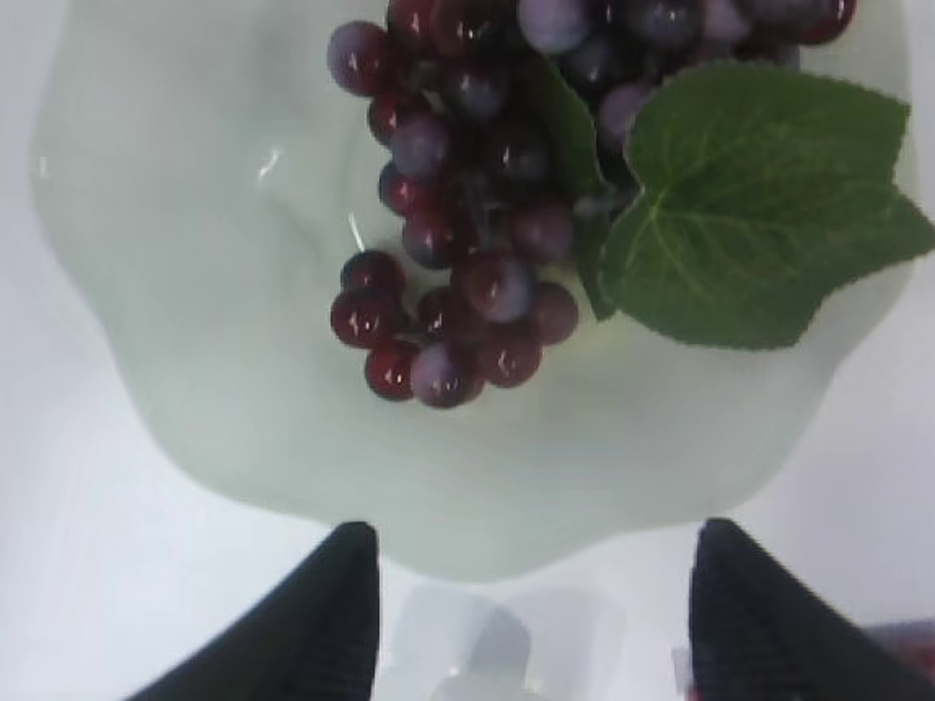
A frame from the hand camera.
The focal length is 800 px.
In the gripper's forward direction, the gap from the tips to the plate at x=207, y=167 measures 13cm.
Looking through the wrist camera, the vertical separation between the gripper's forward line and the plate at x=207, y=167 is 4cm up.
The plate at x=207, y=167 is positioned to the gripper's left.
